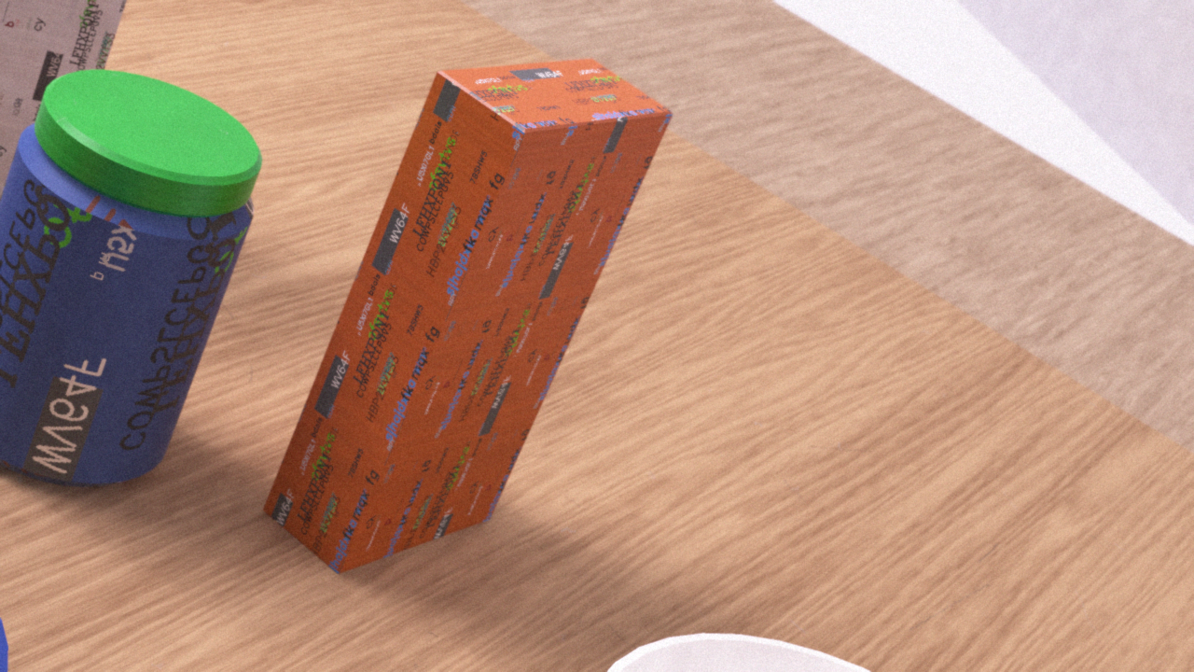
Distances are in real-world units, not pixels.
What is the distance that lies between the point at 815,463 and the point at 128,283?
374mm

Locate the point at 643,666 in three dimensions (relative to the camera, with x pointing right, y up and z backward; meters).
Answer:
(0.015, -0.106, -0.704)

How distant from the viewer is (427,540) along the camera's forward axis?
781 mm

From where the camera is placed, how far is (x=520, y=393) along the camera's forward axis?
771mm

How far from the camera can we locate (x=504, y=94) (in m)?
0.69

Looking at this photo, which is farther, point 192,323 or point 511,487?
point 511,487

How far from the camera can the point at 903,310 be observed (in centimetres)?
116.0

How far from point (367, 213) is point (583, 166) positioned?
0.30 metres

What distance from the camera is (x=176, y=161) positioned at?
68.1cm

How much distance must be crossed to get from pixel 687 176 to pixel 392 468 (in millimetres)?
507

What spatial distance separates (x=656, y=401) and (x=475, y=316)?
0.817 ft

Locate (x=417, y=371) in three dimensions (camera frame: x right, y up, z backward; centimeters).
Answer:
(-5.8, -1.2, -70.9)

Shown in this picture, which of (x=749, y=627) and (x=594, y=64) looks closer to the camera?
(x=594, y=64)

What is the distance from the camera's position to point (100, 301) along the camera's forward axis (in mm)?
686

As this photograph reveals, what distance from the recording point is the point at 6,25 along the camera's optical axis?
822mm

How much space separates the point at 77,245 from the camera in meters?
0.68

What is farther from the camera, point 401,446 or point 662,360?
point 662,360

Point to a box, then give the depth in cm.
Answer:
(464,304), 70.3 cm
